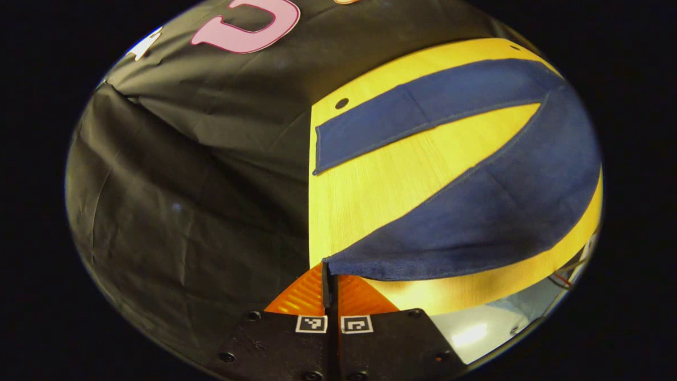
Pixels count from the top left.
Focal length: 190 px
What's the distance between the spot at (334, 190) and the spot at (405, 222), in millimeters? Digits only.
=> 167
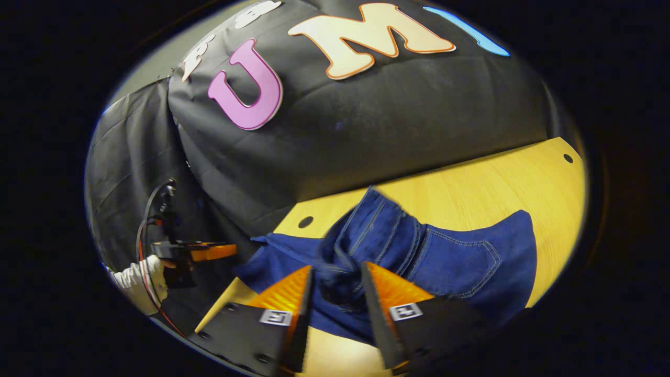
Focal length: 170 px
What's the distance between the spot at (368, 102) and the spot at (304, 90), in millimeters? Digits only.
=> 162
